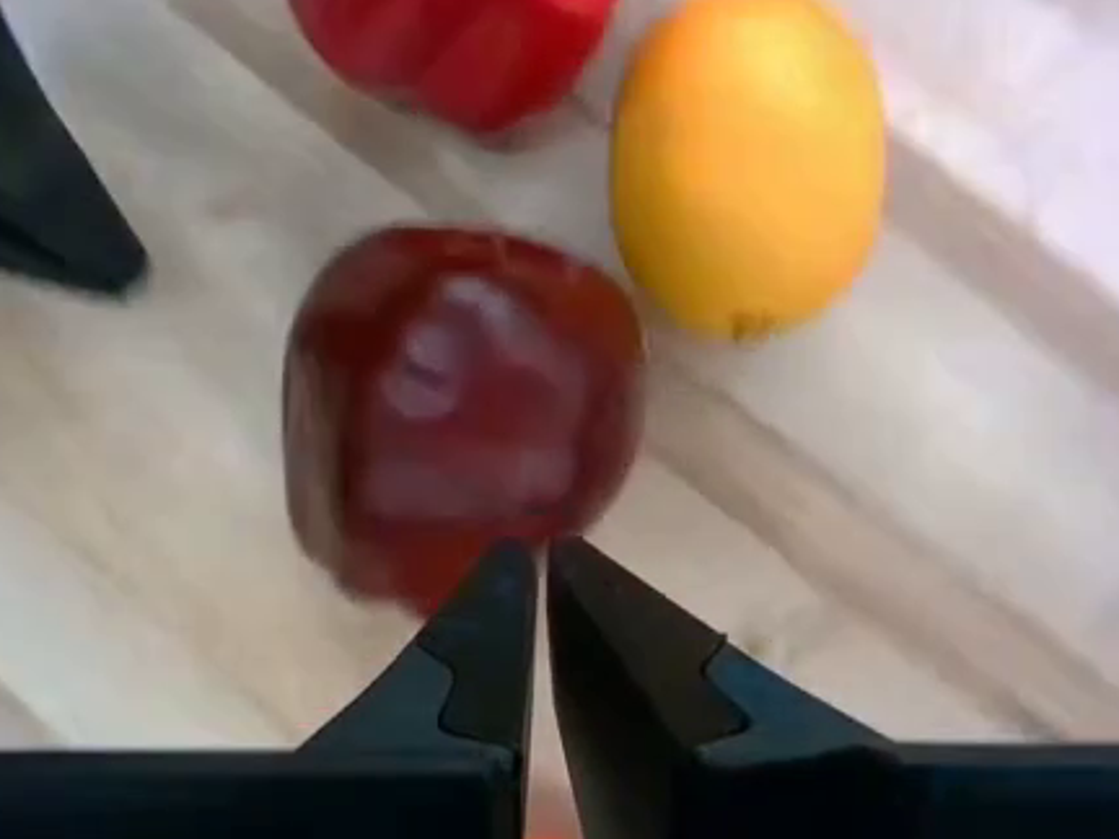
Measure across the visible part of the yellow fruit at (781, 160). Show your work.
Actual size ≈ 5.3 cm
Endpoints: (612, 160), (884, 160)
Size in the image = 884 - 612 = 272 px
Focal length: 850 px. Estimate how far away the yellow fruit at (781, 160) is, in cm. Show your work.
Distance = focal length × actual size / size in the image = 850 × 5.3 / 272 = 16.6 cm
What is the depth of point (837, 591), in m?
0.212
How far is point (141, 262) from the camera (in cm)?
20.6
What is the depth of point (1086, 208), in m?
0.201
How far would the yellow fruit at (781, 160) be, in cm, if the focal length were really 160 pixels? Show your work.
Distance = focal length × actual size / size in the image = 160 × 5.3 / 272 = 3.1 cm
